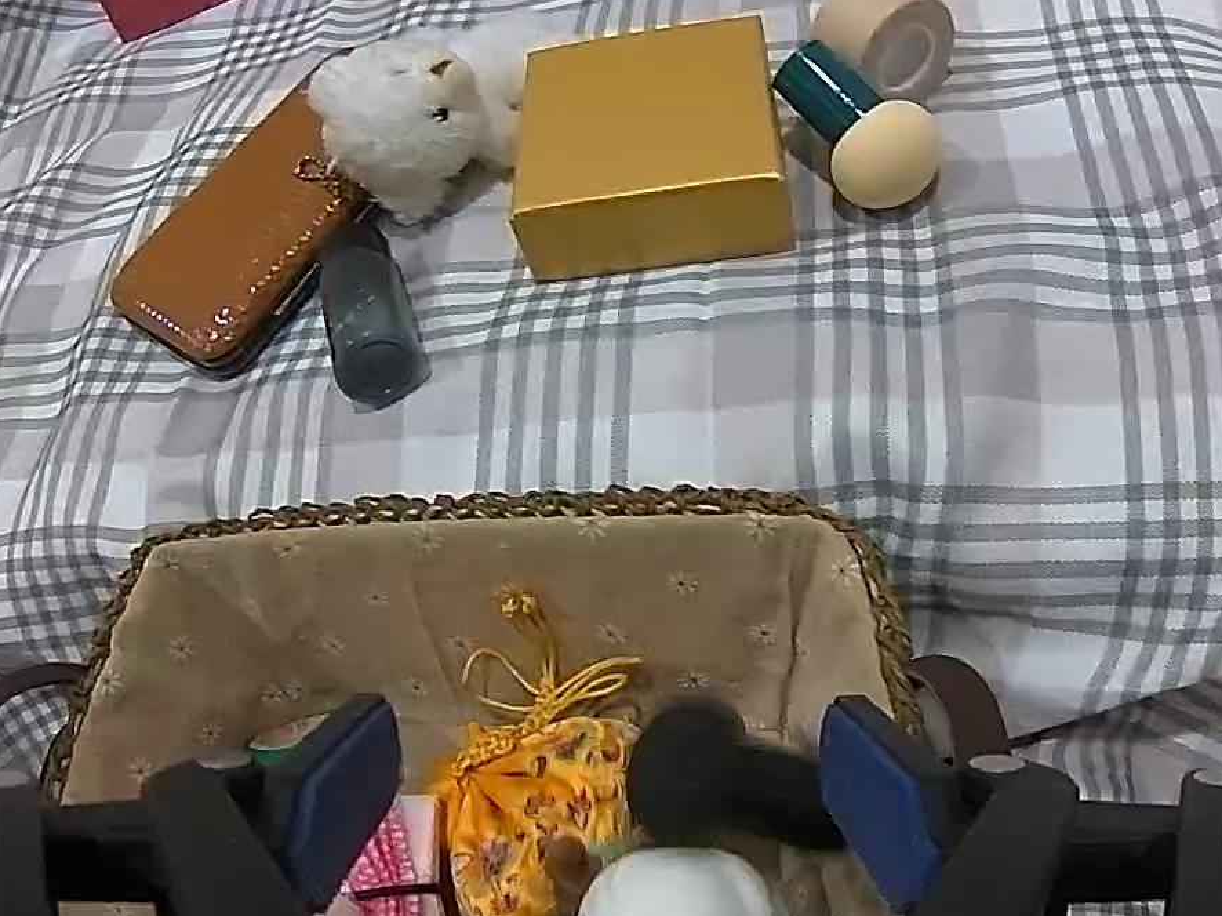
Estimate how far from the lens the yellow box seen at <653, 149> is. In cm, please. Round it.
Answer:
31cm
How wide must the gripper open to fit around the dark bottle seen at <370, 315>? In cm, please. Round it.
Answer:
3cm
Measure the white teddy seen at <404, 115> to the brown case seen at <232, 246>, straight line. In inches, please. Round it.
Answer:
3in
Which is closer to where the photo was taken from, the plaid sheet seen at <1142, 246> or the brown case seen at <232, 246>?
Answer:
the plaid sheet
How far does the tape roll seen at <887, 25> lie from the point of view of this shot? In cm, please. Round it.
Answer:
31cm
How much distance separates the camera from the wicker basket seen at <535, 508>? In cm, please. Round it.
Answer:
29cm
